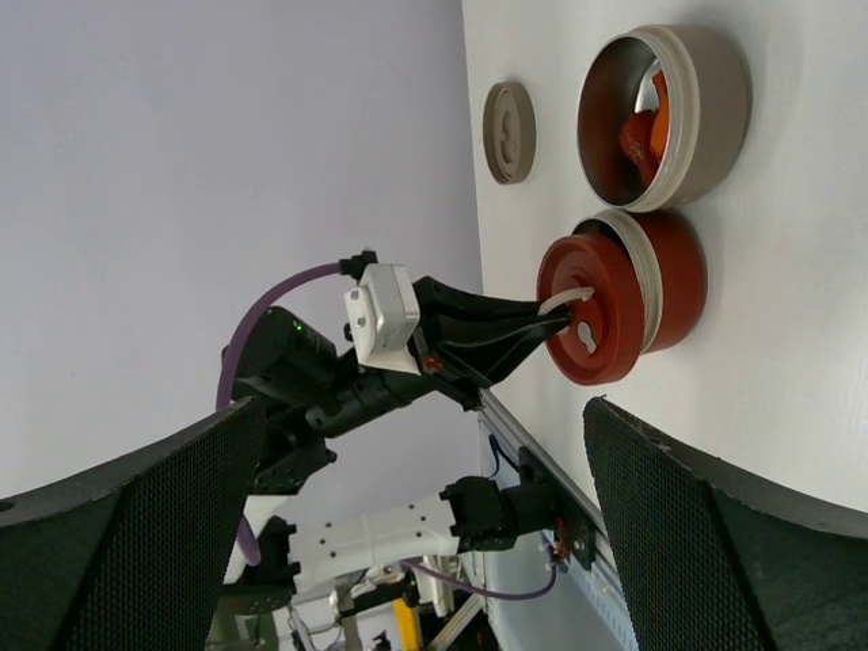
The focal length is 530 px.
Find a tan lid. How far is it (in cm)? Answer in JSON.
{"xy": [507, 118], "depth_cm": 62.5}
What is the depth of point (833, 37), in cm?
25.9
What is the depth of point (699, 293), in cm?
36.8
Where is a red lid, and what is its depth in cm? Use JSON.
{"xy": [579, 261], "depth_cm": 39.5}
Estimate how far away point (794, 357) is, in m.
0.31
